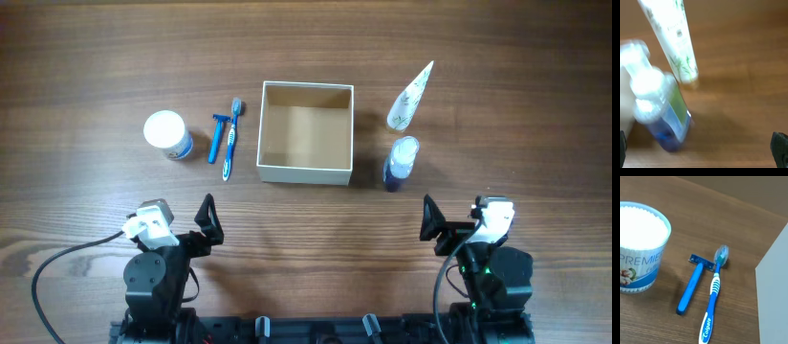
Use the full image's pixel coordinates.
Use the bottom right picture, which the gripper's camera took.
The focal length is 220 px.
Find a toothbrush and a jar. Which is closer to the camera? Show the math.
Toothbrush: at (710, 308), depth ≈ 28.8 cm
Jar: at (633, 247), depth ≈ 22.2 cm
Compare the depths: 22.2 < 28.8
Closer to the camera: jar
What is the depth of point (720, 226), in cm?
46.3
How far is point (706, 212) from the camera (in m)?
0.48
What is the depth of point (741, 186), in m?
0.57
